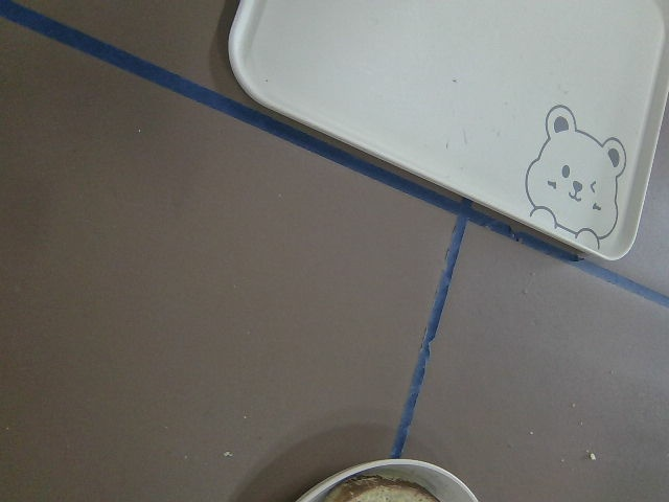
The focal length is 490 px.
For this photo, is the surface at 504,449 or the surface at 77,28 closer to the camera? The surface at 77,28 is closest.
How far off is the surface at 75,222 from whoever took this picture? Maybe 26.6 centimetres.
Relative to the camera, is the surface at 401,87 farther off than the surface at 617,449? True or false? False.
